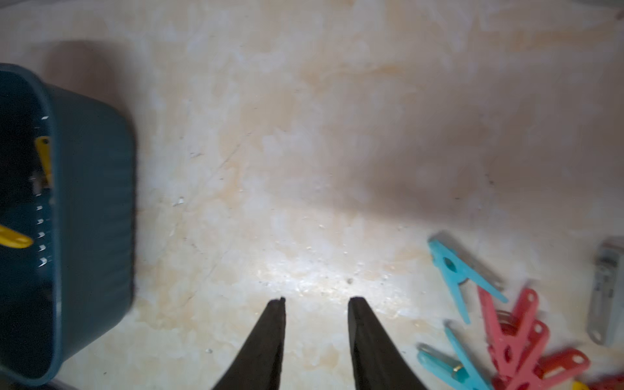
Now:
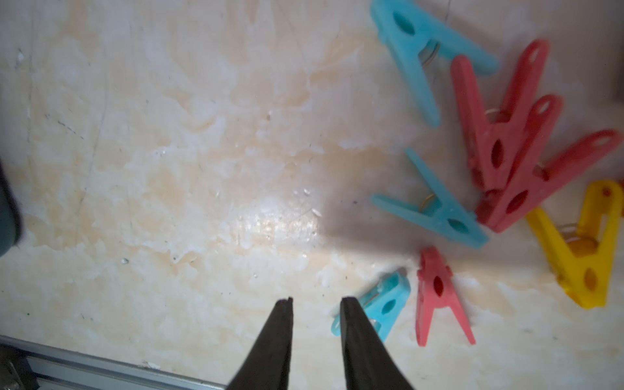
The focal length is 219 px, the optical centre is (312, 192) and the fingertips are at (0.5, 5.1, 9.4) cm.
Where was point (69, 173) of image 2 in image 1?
[186, 278]
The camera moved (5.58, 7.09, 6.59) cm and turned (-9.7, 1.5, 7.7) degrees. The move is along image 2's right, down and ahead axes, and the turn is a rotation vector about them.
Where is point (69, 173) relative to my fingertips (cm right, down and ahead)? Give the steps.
In image 1: (186, 278)
Lens distortion: small
Corrected for the turn = (186, 278) rotated by (9.7, -1.5, -7.7) degrees = (195, 254)
Parallax in x = 195 - 69 = 126 px
Pixels from centre = 195 - 312 = -117 px
Depth = (focal length × move right - pixels from centre × move ahead) / parallax = (219 × 5.58 - (-117) × 6.59) / 126 = (1222.02 - (-771.03)) / 126 = 1993.05 / 126 = 15.8 cm
Right of the camera ≈ -17.7 cm
Down from the camera ≈ -1.3 cm
From the fingertips = (right, down, depth) - fingertips = (-17.7, -1.3, 15.8) - (0.5, 5.1, 9.4) = (-18.2, -6.4, 6.4) cm
Would closing now pinch that exact spot? no
